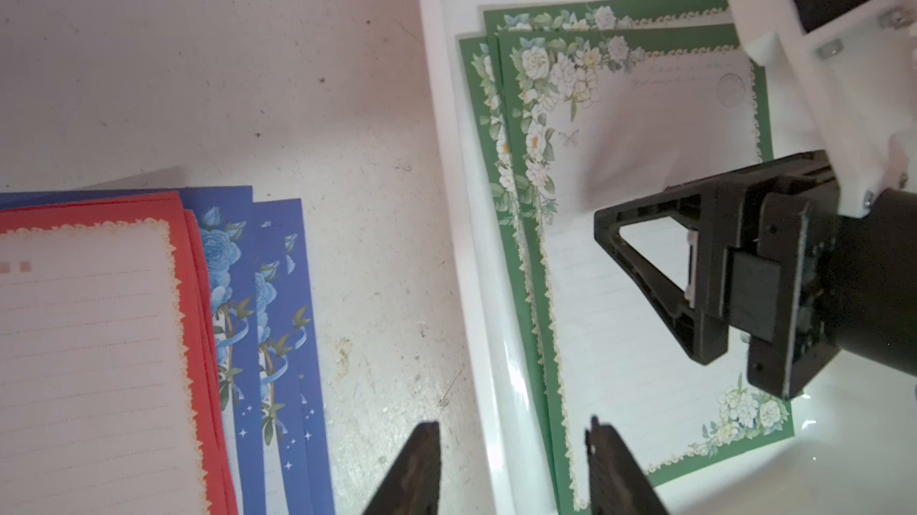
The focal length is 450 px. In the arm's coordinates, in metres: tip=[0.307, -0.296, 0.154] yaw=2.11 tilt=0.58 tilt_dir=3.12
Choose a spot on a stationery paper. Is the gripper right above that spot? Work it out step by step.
Stationery paper: at (48, 472)
Going straight down, the gripper lands at: (420, 306)
Gap right in the picture ≈ -0.149 m
Gap up in the picture ≈ -0.052 m
Picture right, in the arm's axes = (cos(yaw), sin(yaw)) = (cos(2.11), sin(2.11)) = (-0.513, 0.858)
Picture up, in the arm's axes = (-sin(yaw), cos(yaw)) = (-0.858, -0.513)
Move = gap right × picture right + gap up × picture up = -0.149 × (-0.513, 0.858) + (-0.052) × (-0.858, -0.513) = (0.121, -0.101) m
New position = tip + move = (0.307, -0.296) + (0.121, -0.101) = (0.428, -0.397) m
Length of the move = √(0.121² + (-0.101)²) = 0.158 m
Lined up (within 0.02 m)? 0.158 ≥ 0.02, so no
